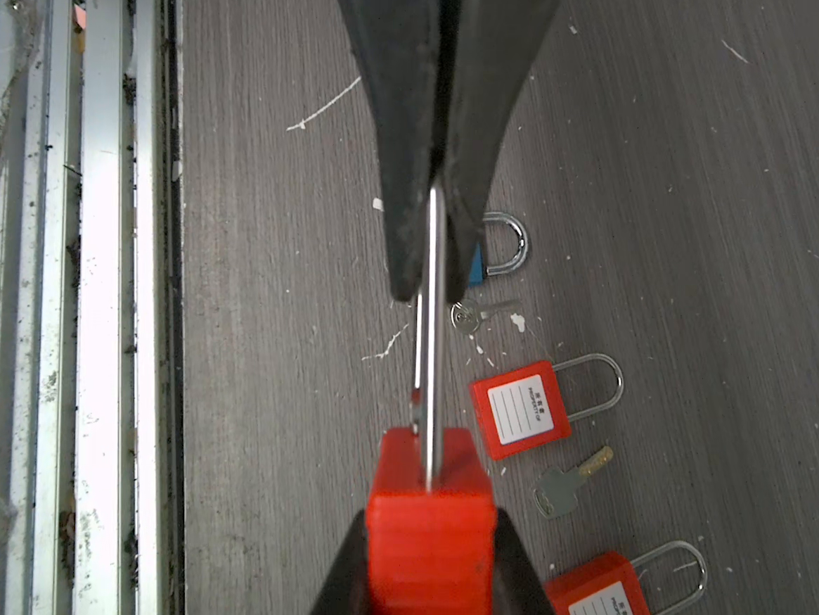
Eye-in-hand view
With respect to the fingers, the blue padlock seen at (500, 269) is located on the right.
Measured sideways from the fingers, the position of the small silver key seen at (556, 490) is 7.2 centimeters right.
The distance from the fingertips to the red lock seen at (524, 416) is 16.7 centimeters.
In the gripper's forward direction, the gap from the tips to the small silver key seen at (556, 490) measures 11.8 centimeters.
